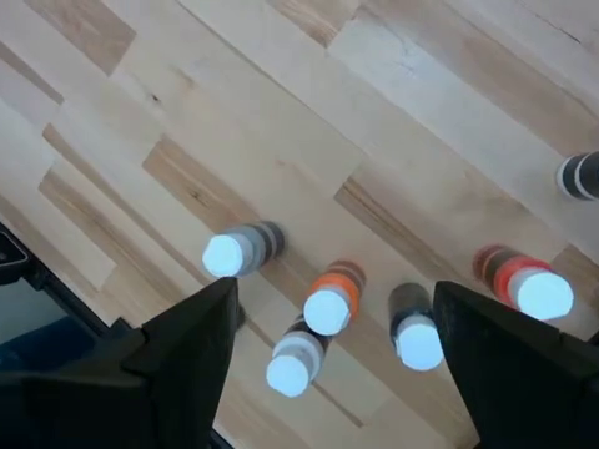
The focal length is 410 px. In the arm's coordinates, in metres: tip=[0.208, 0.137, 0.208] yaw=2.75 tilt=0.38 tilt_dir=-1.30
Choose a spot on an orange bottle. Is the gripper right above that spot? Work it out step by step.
Orange bottle: pixel (333, 299)
Going straight down, the gripper lands at: (378, 232)
Error right in the image ≈ -0.020 m
Error up in the image ≈ -0.032 m
Image right, in the arm's axes = (cos(yaw), sin(yaw)) = (cos(2.75), sin(2.75)) = (-0.924, 0.382)
Image up, in the arm's axes = (-sin(yaw), cos(yaw)) = (-0.382, -0.924)
Move = error right · image right + error up · image up = -0.020 · (-0.924, 0.382) + (-0.032) · (-0.382, -0.924) = (0.031, 0.022) m
Target = tip + move = (0.208, 0.137) + (0.031, 0.022) = (0.239, 0.159) m
Distance to move = √(0.031² + 0.022²) = 0.038 m
Lined up (within 0.02 m)? 0.038 ≥ 0.02, so no
